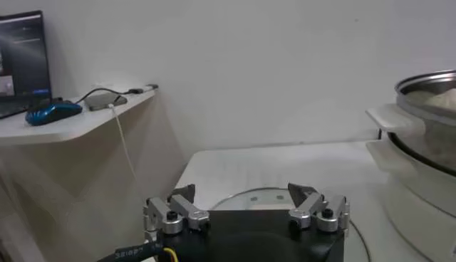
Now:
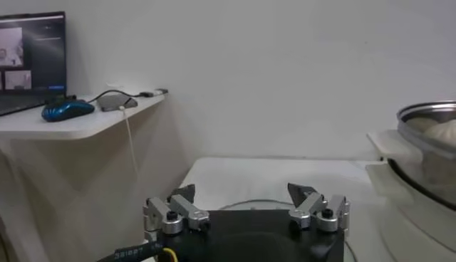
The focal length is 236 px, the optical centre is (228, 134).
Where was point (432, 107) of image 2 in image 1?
[431, 78]
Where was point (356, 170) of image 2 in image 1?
[355, 150]
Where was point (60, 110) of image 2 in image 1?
[46, 112]
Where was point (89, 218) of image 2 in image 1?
[89, 222]
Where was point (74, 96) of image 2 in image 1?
[60, 98]
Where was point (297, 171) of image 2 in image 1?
[296, 157]
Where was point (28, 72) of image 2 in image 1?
[10, 77]
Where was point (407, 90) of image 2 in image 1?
[400, 65]
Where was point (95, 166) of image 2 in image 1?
[90, 169]
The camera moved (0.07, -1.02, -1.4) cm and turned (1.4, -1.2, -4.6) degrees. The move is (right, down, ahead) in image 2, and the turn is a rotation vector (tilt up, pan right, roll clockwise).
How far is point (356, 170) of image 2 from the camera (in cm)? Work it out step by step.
In image 1: (355, 150)
Lens distortion: small
With the camera's turn undone = (355, 150) rotated by (-1.4, 1.2, 4.6) degrees = (360, 167)
Disparity in x = 360 - 356 = 4 px, too small to triangulate
Estimated depth ≈ 62.7 cm
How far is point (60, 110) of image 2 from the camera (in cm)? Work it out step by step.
In image 1: (46, 112)
Lens distortion: small
With the camera's turn undone = (46, 112) rotated by (-1.4, 1.2, 4.6) degrees = (56, 104)
Disparity in y = 104 - 110 = -6 px, too small to triangulate
Estimated depth ≈ 47.1 cm
